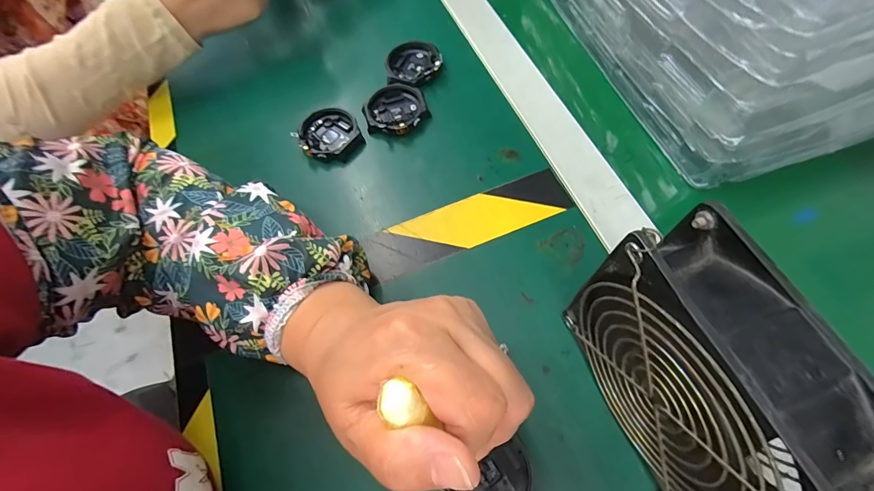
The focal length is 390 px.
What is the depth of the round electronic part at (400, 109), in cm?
34.0
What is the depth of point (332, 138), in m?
0.327
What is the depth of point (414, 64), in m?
0.356
